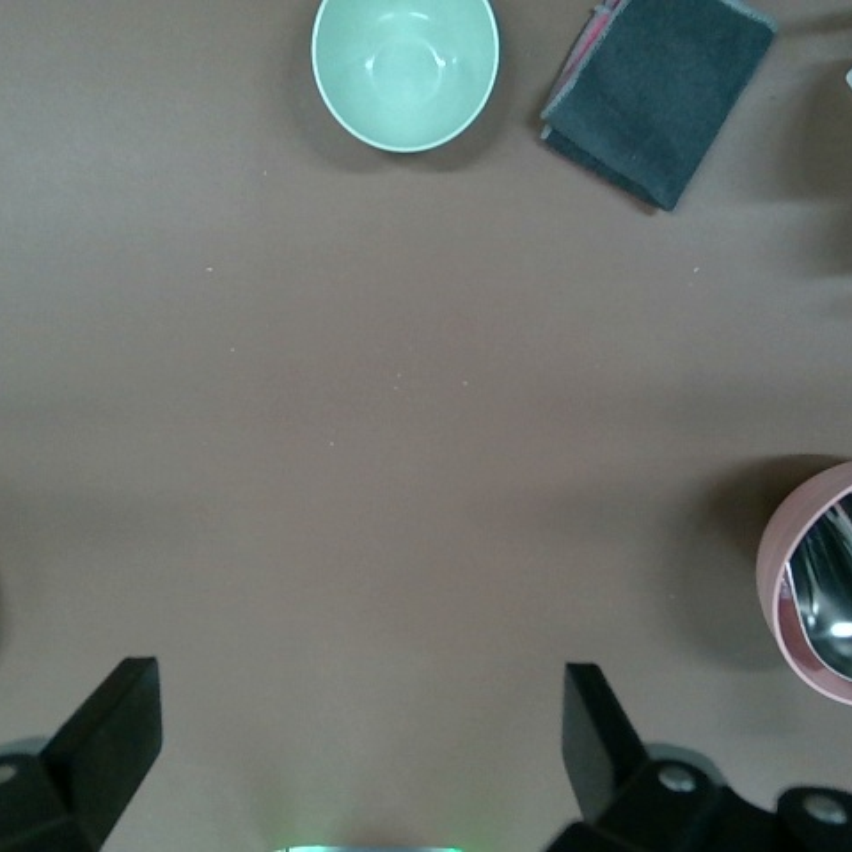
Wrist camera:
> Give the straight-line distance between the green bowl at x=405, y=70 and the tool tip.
43.0 centimeters
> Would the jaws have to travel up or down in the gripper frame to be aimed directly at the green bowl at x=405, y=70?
up
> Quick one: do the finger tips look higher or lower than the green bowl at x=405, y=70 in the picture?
lower
